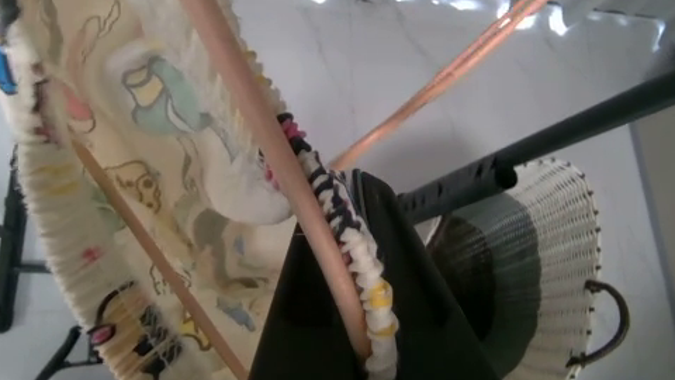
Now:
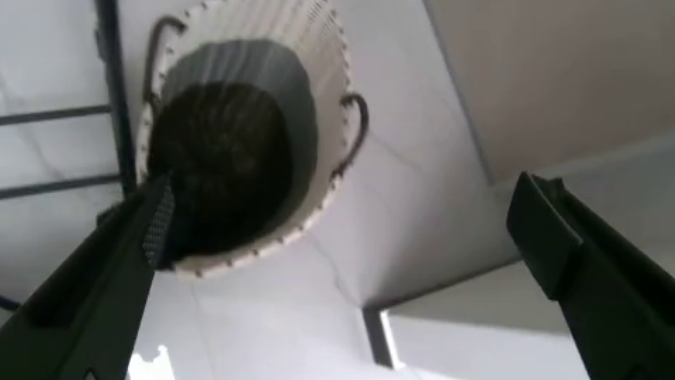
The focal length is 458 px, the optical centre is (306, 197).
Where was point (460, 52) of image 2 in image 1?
[671, 209]
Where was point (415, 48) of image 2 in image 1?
[619, 195]
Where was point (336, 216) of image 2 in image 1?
hidden
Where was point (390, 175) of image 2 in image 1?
hidden
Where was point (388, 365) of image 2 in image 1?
out of view
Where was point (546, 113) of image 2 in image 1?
out of view
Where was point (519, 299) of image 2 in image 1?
out of view
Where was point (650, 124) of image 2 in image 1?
out of view
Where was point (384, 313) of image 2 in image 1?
out of view
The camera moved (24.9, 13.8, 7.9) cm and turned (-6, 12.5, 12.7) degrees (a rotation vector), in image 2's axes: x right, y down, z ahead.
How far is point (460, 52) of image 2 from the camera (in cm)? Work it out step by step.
Match in image 1: (671, 209)
Lens distortion: too large to triangulate
Estimated depth ≈ 141.7 cm
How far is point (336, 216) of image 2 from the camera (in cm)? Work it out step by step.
Match in image 1: hidden, so can't triangulate
Estimated depth ≈ 122.8 cm
